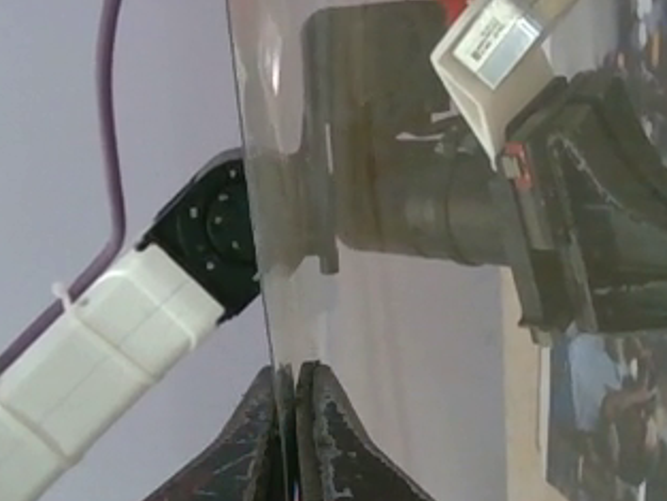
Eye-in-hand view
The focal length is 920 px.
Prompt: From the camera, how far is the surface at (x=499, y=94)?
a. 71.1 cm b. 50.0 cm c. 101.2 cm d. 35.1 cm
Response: d

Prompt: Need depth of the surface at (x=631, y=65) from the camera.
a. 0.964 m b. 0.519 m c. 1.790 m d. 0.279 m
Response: b

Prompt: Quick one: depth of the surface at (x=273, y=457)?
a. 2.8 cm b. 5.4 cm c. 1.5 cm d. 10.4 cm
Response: d

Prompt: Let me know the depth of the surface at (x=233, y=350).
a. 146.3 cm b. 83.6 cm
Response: b

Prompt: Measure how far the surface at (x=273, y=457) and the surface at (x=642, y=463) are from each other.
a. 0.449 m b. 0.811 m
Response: a

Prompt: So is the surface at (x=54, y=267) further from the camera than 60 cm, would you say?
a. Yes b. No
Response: a

